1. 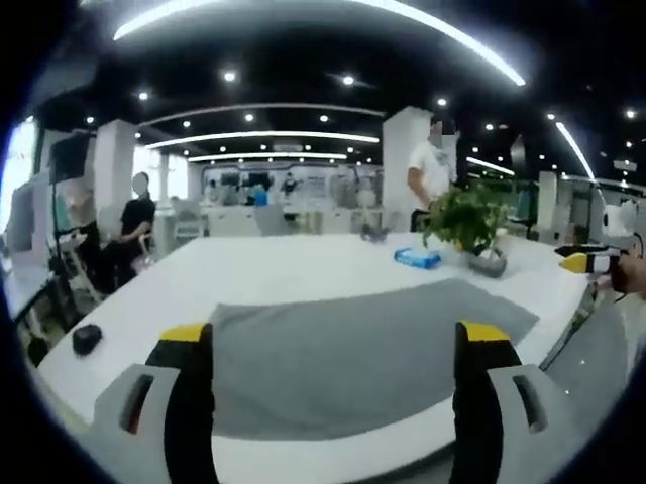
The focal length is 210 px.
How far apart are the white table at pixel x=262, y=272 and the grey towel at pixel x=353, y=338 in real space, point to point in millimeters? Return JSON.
{"answer_mm": 401}

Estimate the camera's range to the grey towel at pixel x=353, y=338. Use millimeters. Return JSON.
{"answer_mm": 353}

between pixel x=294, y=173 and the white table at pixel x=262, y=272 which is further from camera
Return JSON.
{"answer": "pixel x=294, y=173"}

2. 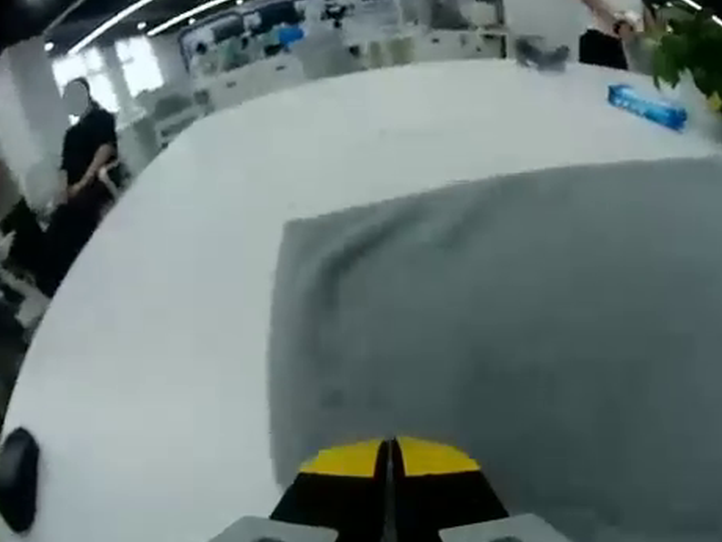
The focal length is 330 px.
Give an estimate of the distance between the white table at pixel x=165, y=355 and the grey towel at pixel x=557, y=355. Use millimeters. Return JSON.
{"answer_mm": 244}

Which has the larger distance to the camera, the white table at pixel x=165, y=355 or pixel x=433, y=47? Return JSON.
{"answer": "pixel x=433, y=47"}

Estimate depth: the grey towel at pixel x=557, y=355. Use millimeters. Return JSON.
{"answer_mm": 146}

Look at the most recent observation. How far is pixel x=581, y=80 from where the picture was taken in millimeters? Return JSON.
{"answer_mm": 608}

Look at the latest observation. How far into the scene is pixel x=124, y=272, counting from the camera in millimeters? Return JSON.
{"answer_mm": 298}

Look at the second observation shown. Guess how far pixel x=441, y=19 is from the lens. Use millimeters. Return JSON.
{"answer_mm": 2535}

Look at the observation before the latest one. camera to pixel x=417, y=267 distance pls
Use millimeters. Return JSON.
{"answer_mm": 728}

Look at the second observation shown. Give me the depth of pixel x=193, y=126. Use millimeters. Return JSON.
{"answer_mm": 818}

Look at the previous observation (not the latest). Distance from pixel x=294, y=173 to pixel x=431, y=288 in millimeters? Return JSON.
{"answer_mm": 5262}

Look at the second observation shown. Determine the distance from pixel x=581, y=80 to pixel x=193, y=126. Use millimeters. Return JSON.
{"answer_mm": 1054}

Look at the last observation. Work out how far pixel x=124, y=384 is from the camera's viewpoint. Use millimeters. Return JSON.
{"answer_mm": 187}

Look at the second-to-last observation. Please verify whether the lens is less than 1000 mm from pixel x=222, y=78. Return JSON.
{"answer": false}

